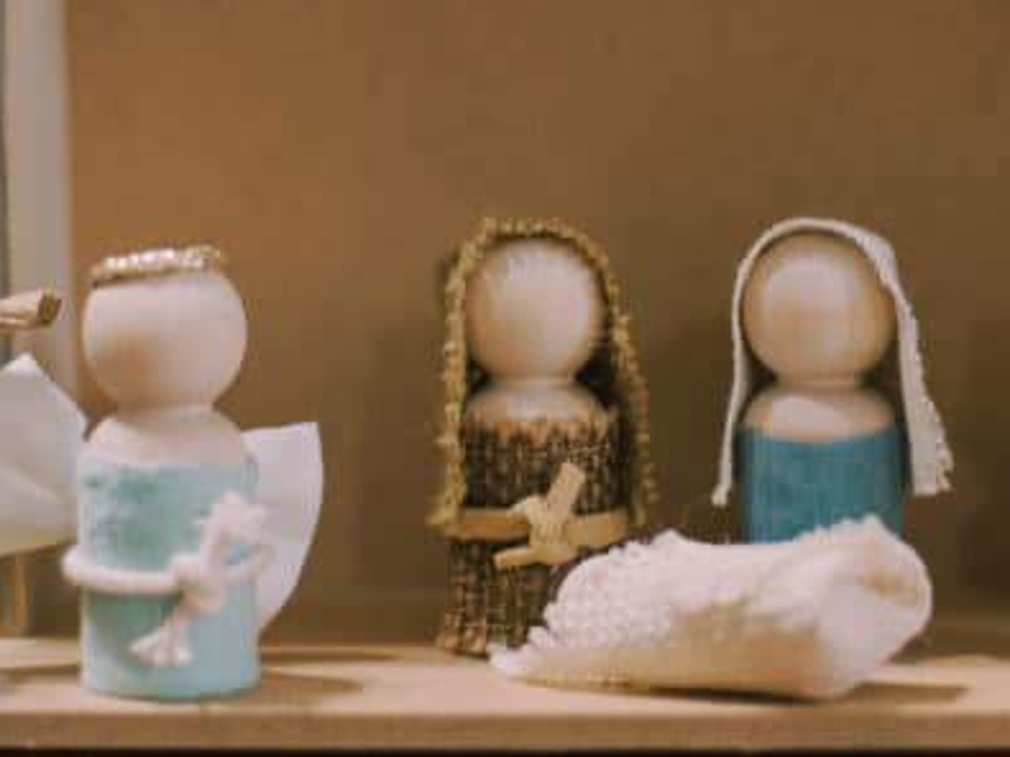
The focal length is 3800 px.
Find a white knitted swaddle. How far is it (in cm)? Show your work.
Location: (732, 615)
Endpoints: (492, 658), (932, 594)
Apparent size = √((932 - 492)² + (658 - 594)²) = 445 px
Physical size ≈ 5.7 cm
Depth = focal length · physical size / apparent size = 3800 · 5.7 / 445 = 48.7 cm
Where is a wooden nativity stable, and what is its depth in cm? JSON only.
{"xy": [696, 1], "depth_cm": 56.1}
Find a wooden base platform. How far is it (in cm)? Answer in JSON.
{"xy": [730, 727], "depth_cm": 48.0}
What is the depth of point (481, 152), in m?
0.562
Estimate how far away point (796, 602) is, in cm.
48.1
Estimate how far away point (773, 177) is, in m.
0.560
